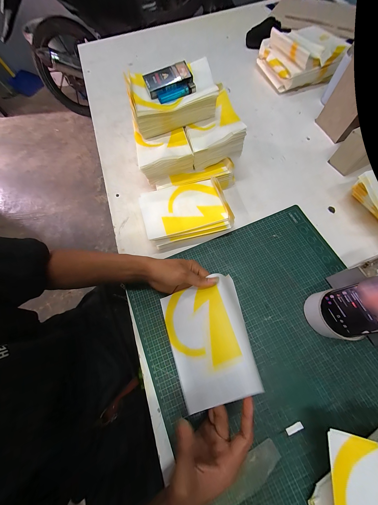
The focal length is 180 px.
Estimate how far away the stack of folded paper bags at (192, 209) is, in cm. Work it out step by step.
Edge pixels: (144, 224), (226, 201)
Actual size ≈ 19.8 cm
Apparent size = √((226 - 144)² + (224 - 201)²) = 85 px
Depth = focal length · actual size / apparent size = 180 · 19.8 / 85 = 41.9 cm
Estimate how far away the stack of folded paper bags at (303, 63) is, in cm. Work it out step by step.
Edge pixels: (259, 50), (348, 49)
Actual size ≈ 29.9 cm
Apparent size = √((348 - 259)² + (50 - 49)²) = 89 px
Depth = focal length · actual size / apparent size = 180 · 29.9 / 89 = 60.5 cm
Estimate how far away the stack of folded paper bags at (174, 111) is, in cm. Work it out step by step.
Edge pixels: (130, 107), (218, 88)
Actual size ≈ 20.1 cm
Apparent size = √((218 - 130)² + (107 - 88)²) = 90 px
Depth = focal length · actual size / apparent size = 180 · 20.1 / 90 = 40.2 cm
